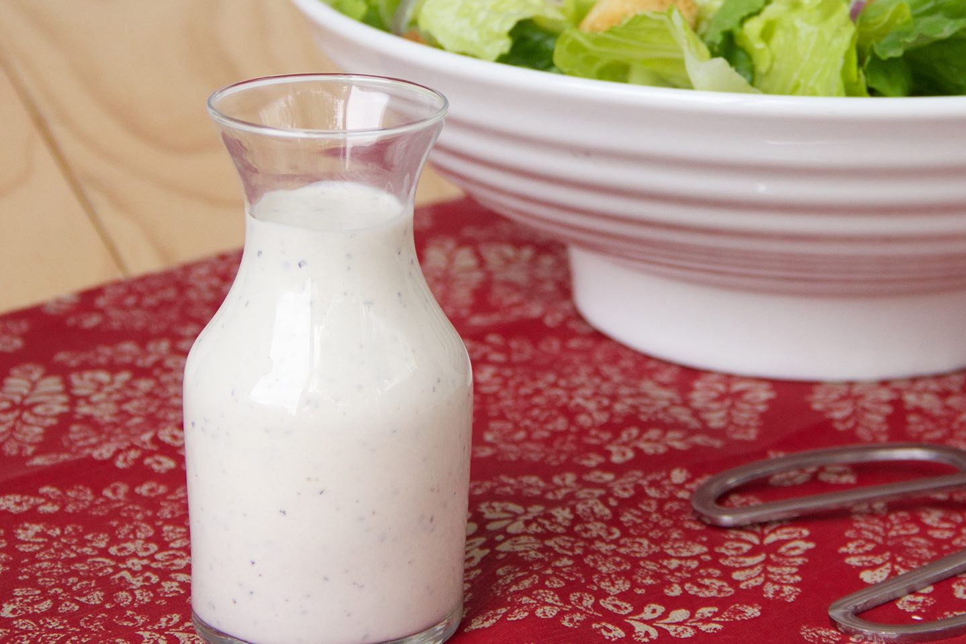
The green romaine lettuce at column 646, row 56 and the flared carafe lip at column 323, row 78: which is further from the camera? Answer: green romaine lettuce
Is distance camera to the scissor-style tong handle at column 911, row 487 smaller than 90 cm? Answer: Yes
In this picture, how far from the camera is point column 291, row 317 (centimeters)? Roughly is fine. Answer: 45
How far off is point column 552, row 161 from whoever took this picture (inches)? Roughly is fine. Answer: 22
